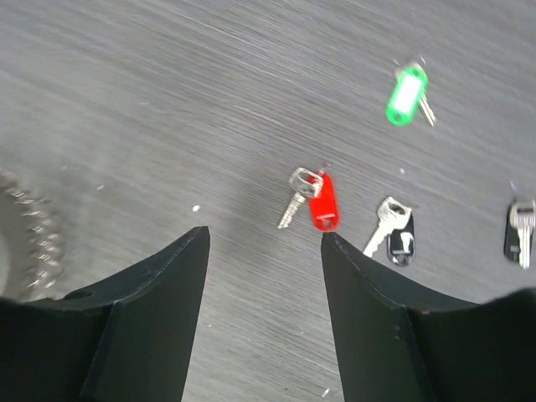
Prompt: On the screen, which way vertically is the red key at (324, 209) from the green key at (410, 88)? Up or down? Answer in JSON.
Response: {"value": "down"}

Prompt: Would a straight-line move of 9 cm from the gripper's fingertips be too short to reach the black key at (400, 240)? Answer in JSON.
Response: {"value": true}

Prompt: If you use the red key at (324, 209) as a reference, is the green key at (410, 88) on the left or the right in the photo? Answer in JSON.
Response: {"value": "right"}

